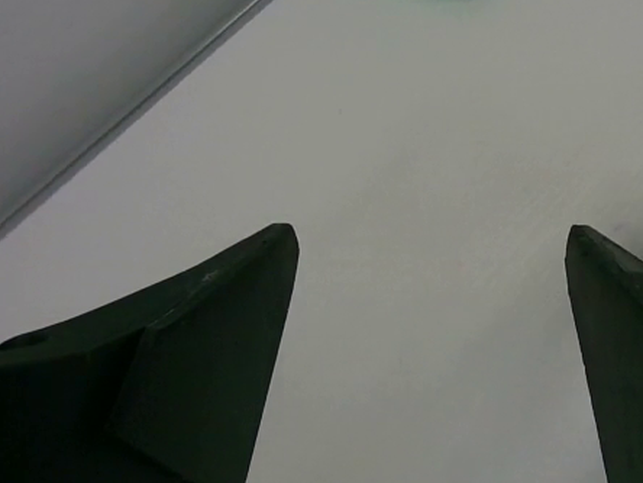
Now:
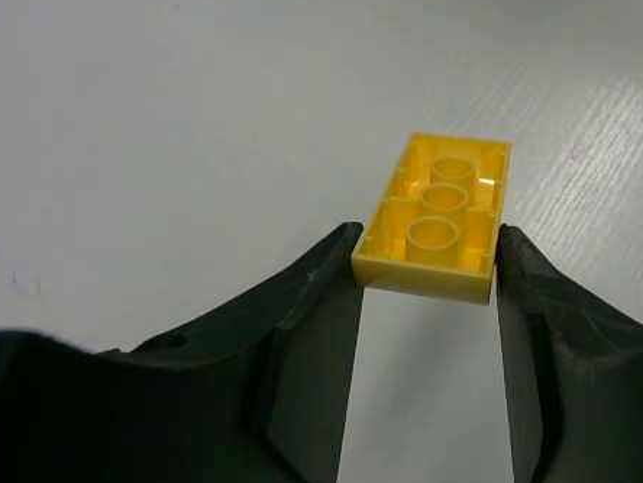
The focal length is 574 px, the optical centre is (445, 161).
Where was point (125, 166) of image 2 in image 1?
[286, 213]
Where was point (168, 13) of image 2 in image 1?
[332, 114]
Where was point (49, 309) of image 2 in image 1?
hidden
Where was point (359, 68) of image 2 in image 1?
[461, 160]
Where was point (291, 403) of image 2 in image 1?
on the gripper
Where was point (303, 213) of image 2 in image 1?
[406, 257]
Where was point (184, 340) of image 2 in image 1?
on the gripper
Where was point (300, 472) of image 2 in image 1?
on the gripper
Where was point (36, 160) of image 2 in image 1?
[227, 204]
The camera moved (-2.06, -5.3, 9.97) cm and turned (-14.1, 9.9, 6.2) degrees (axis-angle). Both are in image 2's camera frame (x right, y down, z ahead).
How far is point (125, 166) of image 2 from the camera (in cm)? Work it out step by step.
Match in image 1: (286, 213)
Lens distortion: small
Without the rotation = (286, 213) rotated by (14.1, -9.9, -6.2) degrees = (171, 93)
Disparity in y = 93 - 166 = -73 px
Pixels from centre = 93 - 161 = -68 px
Depth = (focal length × move down - pixels from centre × move ahead) / disparity = (574 × (-5.3) - (-68) × 9.97) / (-73) = (-3042.2 - (-677.96)) / (-73) = -2364.24 / (-73) = 32.4 cm
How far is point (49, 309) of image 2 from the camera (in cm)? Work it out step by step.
Match in image 1: hidden, so can't triangulate
Depth ≈ 30.7 cm
